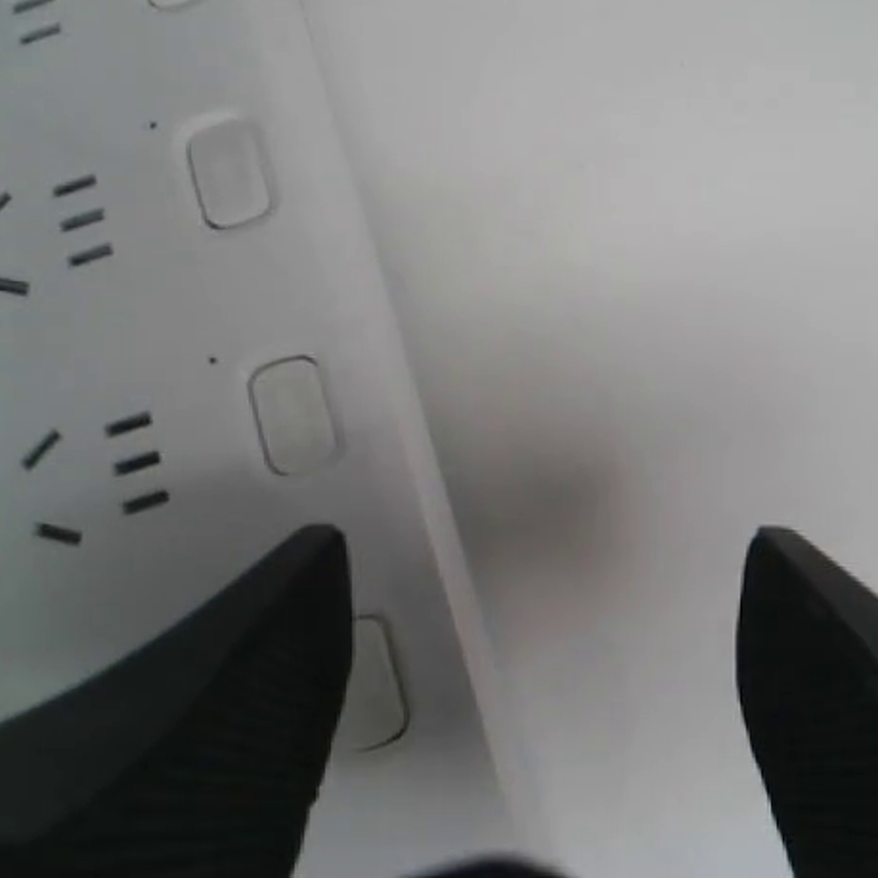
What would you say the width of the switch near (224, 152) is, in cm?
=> 1.1
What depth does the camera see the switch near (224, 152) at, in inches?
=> 6.2
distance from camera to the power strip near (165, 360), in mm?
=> 151
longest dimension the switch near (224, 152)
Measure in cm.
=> 1.8
